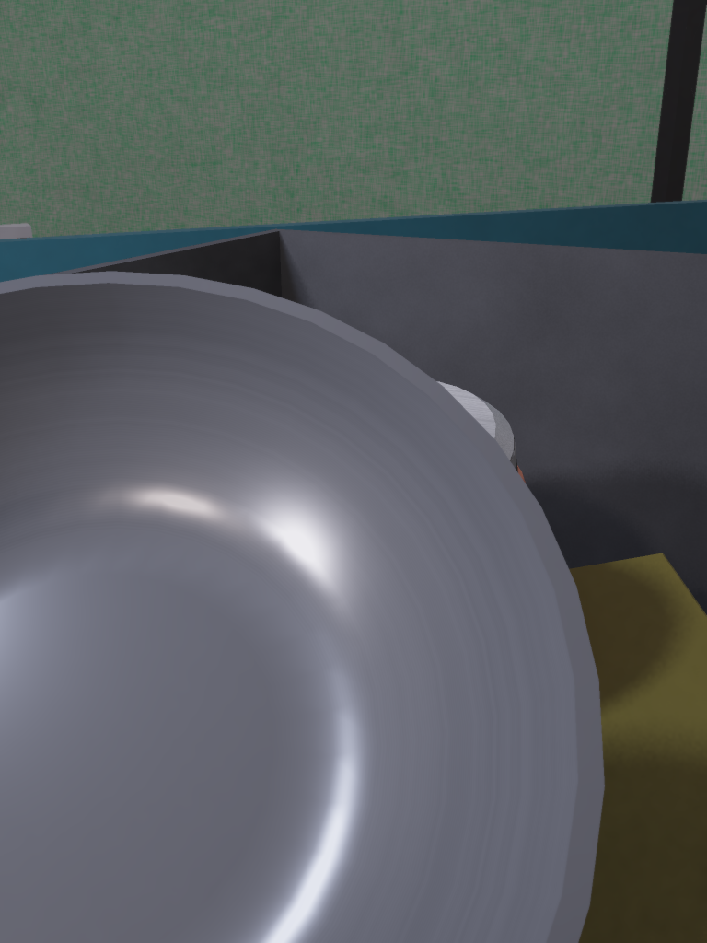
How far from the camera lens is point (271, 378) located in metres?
0.153

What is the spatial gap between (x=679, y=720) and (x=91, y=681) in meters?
0.138

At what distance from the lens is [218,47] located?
3.681 metres

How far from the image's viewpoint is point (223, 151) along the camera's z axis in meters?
3.835

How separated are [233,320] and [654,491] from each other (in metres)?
0.249

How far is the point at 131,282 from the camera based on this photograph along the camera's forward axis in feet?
0.502

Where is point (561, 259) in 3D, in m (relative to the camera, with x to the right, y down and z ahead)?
(0.080, -0.082, 0.341)

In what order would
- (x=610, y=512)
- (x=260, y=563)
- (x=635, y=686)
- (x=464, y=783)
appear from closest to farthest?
(x=464, y=783) < (x=260, y=563) < (x=635, y=686) < (x=610, y=512)

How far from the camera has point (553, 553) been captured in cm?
12.0

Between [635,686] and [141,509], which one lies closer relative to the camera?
[141,509]

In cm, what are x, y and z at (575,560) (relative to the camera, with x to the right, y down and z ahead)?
(9.6, 3.8, 38.1)

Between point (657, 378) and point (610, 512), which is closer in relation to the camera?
point (657, 378)

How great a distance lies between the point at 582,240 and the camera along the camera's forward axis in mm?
942

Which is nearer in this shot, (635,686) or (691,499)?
(635,686)

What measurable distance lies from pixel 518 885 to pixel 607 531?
0.282 meters

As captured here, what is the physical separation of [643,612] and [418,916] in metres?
0.167

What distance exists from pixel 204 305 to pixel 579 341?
228mm

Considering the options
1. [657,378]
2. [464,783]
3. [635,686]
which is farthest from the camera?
[657,378]

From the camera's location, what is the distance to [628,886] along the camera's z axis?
0.538 feet

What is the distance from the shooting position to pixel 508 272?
0.353m

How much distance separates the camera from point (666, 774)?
0.625ft

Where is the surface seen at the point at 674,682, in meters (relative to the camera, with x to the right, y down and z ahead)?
(0.081, 0.053, 0.222)

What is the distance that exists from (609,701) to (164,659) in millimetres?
124
